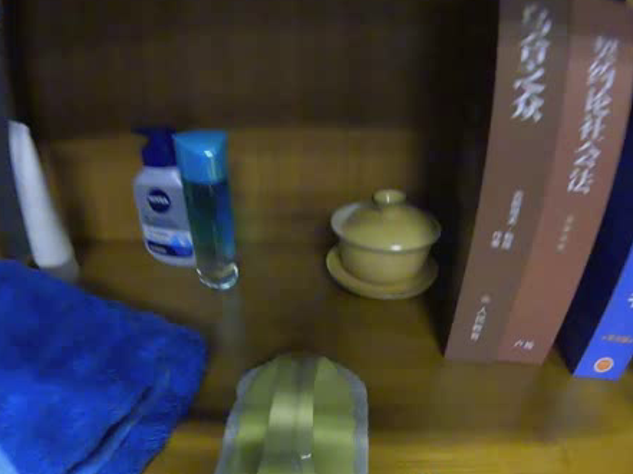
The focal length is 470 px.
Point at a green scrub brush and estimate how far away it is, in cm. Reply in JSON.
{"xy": [292, 458], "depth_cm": 18.3}
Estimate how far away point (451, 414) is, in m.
0.261
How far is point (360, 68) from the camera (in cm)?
31.7
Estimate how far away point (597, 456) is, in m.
0.222
